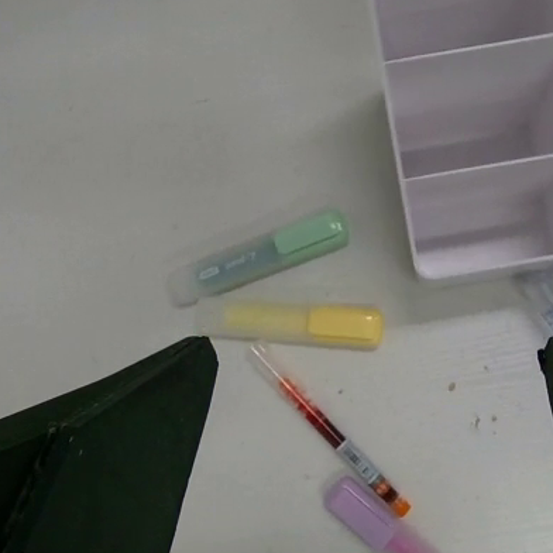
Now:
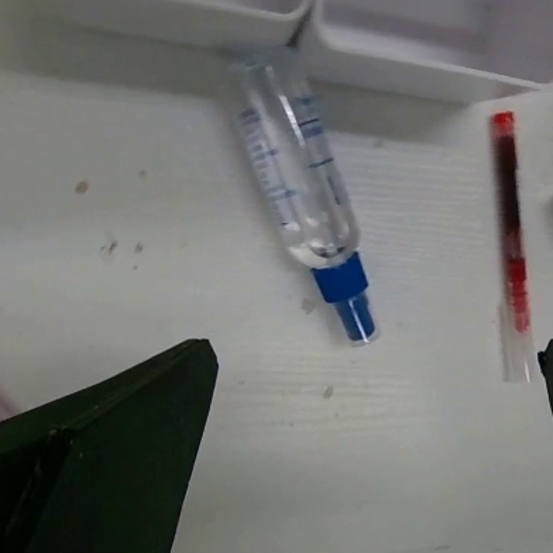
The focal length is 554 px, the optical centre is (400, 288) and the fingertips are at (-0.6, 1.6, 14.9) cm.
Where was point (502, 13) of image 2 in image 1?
out of view
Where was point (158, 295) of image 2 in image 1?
[514, 449]
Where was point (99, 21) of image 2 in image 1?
[452, 283]
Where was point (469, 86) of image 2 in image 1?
out of view
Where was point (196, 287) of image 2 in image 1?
[538, 437]
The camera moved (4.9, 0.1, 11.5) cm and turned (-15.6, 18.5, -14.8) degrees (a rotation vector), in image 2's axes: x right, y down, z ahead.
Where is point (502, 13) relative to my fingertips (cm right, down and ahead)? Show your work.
Same point in image 1: out of view, so can't triangulate
Depth ≈ 24.6 cm
Right of the camera = (x - centre x) × depth / focal length = (502 - 400) × 24.6 / 554 = 4.5 cm
Down from the camera = (y - centre y) × depth / focal length = (13 - 288) × 24.6 / 554 = -12.2 cm
Offset = (right, down, depth) - fingertips = (4.5, -12.2, 24.6) - (-0.6, 1.6, 14.9) = (5.1, -13.8, 9.7) cm
Between the fingers? no
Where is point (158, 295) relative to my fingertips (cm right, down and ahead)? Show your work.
Same point in image 1: (514, 449)
Lens distortion: small
Without the rotation = (514, 449) rotated by (15.6, -18.5, 14.8) degrees = (309, 294)
Parallax in x = 309 - 158 = 151 px
Pixels from centre = 309 - 400 = -91 px
Depth = (focal length × move right - pixels from centre × move ahead) / parallax = (554 × 4.9 - (-91) × 11.5) / 151 = (2714.6 - (-1046.5)) / 151 = 3761.1 / 151 = 24.9 cm
Right of the camera = (x - centre x) × depth / focal length = (158 - 400) × 24.9 / 554 = -10.9 cm
Down from the camera = (y - centre y) × depth / focal length = (295 - 288) × 24.9 / 554 = 0.3 cm
Offset = (right, down, depth) - fingertips = (-10.9, 0.3, 24.9) - (-0.6, 1.6, 14.9) = (-10.3, -1.3, 10.0) cm
Between the fingers? no
